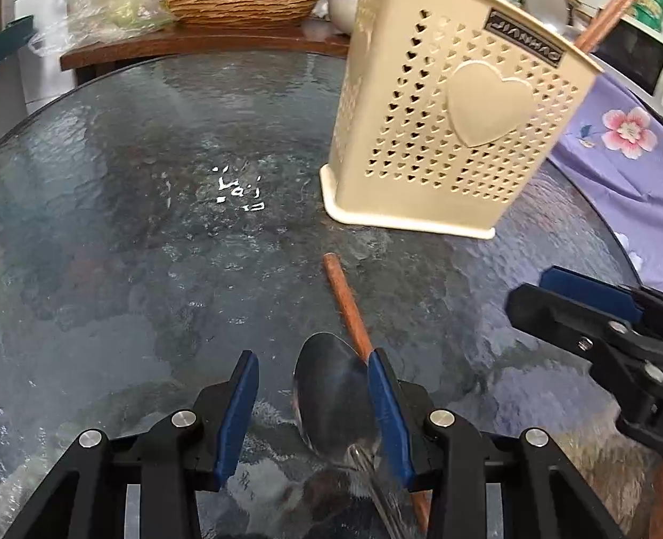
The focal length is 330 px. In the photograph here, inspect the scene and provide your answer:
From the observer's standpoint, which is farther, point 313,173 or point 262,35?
point 262,35

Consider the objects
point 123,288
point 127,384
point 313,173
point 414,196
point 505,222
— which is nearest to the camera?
point 127,384

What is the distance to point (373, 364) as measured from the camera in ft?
0.367

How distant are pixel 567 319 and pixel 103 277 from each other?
0.211 meters

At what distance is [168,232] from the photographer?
0.171m

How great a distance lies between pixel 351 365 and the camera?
0.470 ft

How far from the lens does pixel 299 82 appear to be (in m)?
0.360

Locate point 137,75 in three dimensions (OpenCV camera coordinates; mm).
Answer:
(-252, -258, 319)

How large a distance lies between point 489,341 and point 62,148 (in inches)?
14.35

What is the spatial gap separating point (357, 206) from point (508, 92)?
0.373 feet

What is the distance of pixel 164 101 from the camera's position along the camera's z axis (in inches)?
10.84

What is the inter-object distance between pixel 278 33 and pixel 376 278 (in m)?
0.638

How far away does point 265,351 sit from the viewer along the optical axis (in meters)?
0.141

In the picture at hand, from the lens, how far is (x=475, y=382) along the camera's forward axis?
15.4 cm

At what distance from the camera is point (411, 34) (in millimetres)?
112

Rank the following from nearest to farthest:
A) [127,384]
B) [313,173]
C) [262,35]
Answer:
[127,384]
[313,173]
[262,35]

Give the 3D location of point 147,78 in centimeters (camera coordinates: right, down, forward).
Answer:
(-23.2, -24.7, 31.6)

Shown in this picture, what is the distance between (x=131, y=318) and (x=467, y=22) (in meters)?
0.208

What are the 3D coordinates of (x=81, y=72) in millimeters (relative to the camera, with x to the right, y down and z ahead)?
(-568, -459, 480)

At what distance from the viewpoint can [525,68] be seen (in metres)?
0.121

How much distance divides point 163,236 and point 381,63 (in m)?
0.147

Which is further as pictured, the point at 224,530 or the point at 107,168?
the point at 107,168

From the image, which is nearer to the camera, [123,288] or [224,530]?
[224,530]
